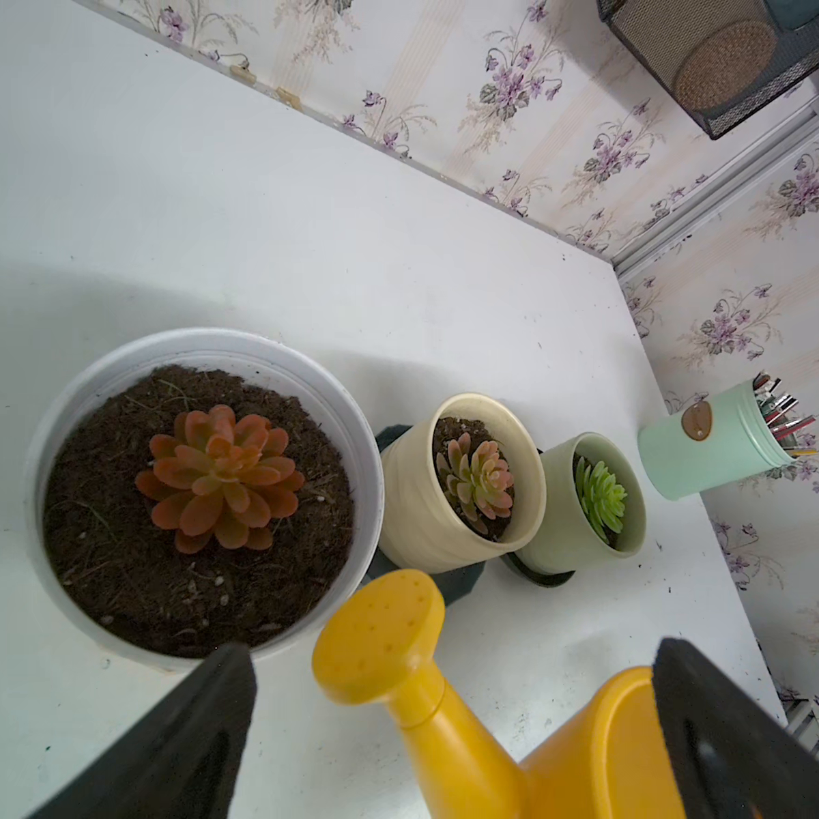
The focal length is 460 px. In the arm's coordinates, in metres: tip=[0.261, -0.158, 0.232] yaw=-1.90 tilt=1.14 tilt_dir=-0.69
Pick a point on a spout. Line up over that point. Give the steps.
Spout: at (372, 661)
Spot straight below the gripper: (354, 674)
Gap right in the picture ~ 0.003 m
Gap up in the picture ~ 0.003 m
Picture right, in the arm's axes = (cos(yaw), sin(yaw)) = (cos(-1.90), sin(-1.90)) = (-0.323, -0.946)
Picture up, in the arm's axes = (-sin(yaw), cos(yaw)) = (0.946, -0.323)
Move = gap right * picture right + gap up * picture up = 0.003 * (-0.323, -0.946) + 0.003 * (0.946, -0.323) = (0.002, -0.004) m
Target = tip + move = (0.261, -0.158) + (0.002, -0.004) = (0.263, -0.162) m
Distance to move = sqrt(0.002**2 + (-0.004)**2) = 0.004 m
Lined up already (within 0.02 m)? 0.004 < 0.02, so yes
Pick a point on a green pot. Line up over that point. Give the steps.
Green pot: at (568, 547)
Spot straight below the gripper: (354, 674)
Gap right in the picture ~ 0.231 m
Gap up in the picture ~ 0.094 m
Picture right, in the arm's axes = (cos(yaw), sin(yaw)) = (cos(-1.90), sin(-1.90)) = (-0.323, -0.946)
Picture up, in the arm's axes = (-sin(yaw), cos(yaw)) = (0.946, -0.323)
Move = gap right * picture right + gap up * picture up = 0.231 * (-0.323, -0.946) + 0.094 * (0.946, -0.323) = (0.014, -0.249) m
Target = tip + move = (0.261, -0.158) + (0.014, -0.249) = (0.275, -0.407) m
Distance to move = sqrt(0.014**2 + (-0.249)**2) = 0.249 m
Lined up already (within 0.02 m)? 0.249 >= 0.02, so no
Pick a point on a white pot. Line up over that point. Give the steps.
White pot: at (276, 368)
Spot straight below the gripper: (354, 674)
Gap right in the picture ~ -0.024 m
Gap up in the picture ~ 0.128 m
Picture right, in the arm's axes = (cos(yaw), sin(yaw)) = (cos(-1.90), sin(-1.90)) = (-0.323, -0.946)
Picture up, in the arm's axes = (-sin(yaw), cos(yaw)) = (0.946, -0.323)
Move = gap right * picture right + gap up * picture up = -0.024 * (-0.323, -0.946) + 0.128 * (0.946, -0.323) = (0.129, -0.019) m
Target = tip + move = (0.261, -0.158) + (0.129, -0.019) = (0.390, -0.177) m
Distance to move = sqrt(0.129**2 + (-0.019)**2) = 0.130 m
Lined up already (within 0.02 m)? 0.130 >= 0.02, so no
